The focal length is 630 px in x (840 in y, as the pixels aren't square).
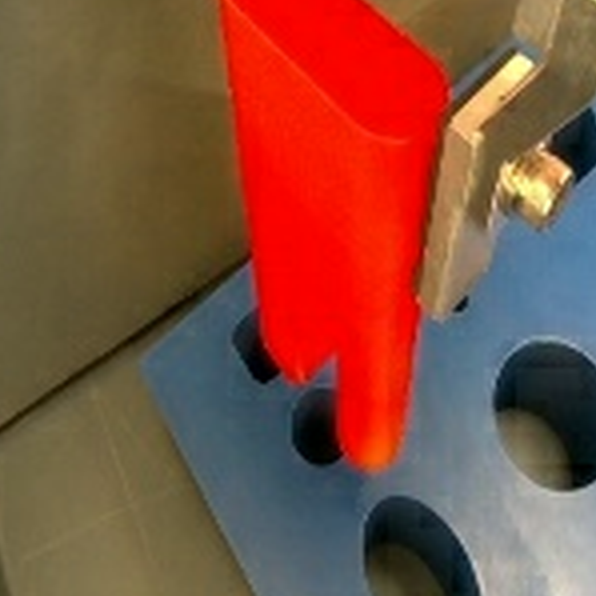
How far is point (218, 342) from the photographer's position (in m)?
0.236

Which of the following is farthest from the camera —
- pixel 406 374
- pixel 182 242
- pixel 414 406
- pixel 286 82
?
pixel 182 242

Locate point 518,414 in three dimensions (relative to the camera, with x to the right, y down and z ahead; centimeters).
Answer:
(9.5, 3.8, 26.7)

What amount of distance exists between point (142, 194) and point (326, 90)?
0.183m

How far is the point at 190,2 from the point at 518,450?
20.1 cm

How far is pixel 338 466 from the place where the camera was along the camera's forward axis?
0.706 ft

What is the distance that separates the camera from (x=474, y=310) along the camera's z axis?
235 mm

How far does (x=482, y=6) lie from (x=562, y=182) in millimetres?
246

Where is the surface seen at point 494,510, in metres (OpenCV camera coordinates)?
(0.065, 0.053, 0.206)

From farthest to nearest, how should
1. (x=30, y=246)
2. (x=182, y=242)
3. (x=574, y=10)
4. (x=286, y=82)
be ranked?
1. (x=182, y=242)
2. (x=30, y=246)
3. (x=286, y=82)
4. (x=574, y=10)

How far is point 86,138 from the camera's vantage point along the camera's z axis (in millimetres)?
268

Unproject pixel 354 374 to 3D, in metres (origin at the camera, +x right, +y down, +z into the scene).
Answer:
(0.014, 0.014, 0.154)

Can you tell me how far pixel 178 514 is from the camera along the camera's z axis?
0.861ft

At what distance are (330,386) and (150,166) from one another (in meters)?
0.115

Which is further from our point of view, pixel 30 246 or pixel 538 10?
pixel 30 246

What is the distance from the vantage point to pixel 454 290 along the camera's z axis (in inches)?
4.96

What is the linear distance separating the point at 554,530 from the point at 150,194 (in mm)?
193

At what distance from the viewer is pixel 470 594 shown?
20.8 cm

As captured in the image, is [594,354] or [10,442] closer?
[594,354]

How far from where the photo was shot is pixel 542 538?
0.202m

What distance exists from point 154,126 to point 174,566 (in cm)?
14.1

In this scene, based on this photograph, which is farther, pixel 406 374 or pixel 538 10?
pixel 406 374

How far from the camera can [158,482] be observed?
0.879 ft
